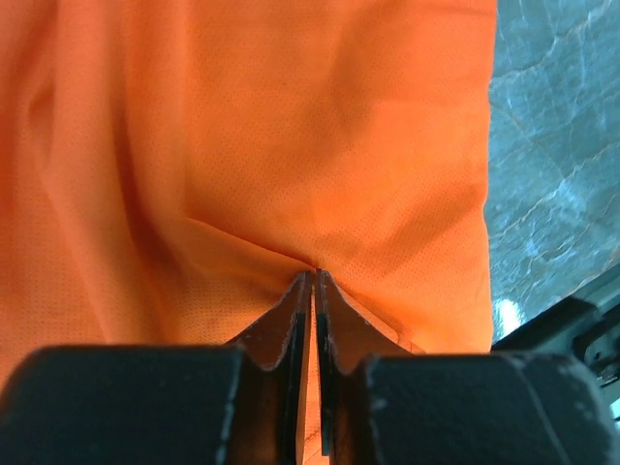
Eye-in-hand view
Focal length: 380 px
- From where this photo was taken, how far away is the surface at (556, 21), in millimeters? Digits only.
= 171
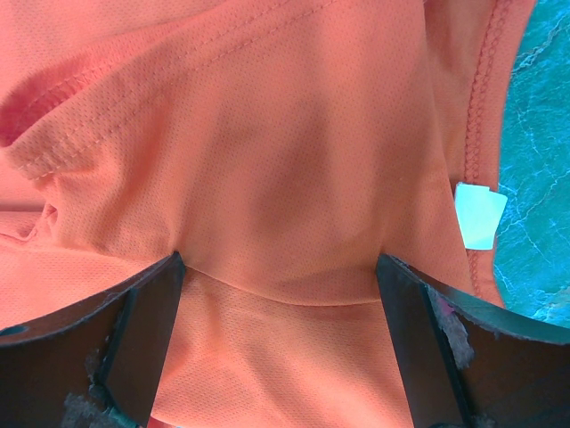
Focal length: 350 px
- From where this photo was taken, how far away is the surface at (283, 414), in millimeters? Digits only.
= 154
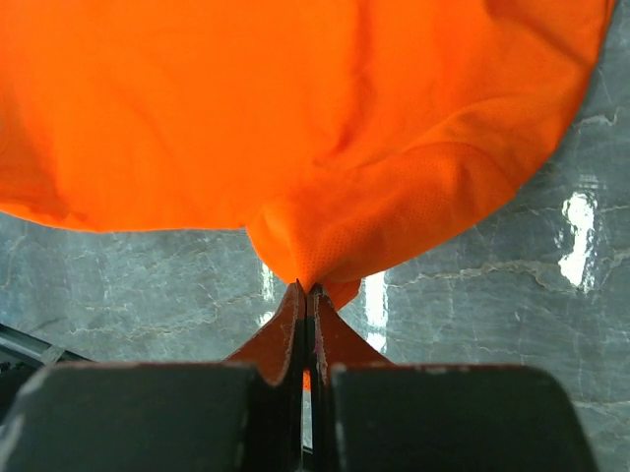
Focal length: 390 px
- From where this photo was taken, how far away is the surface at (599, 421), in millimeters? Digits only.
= 190
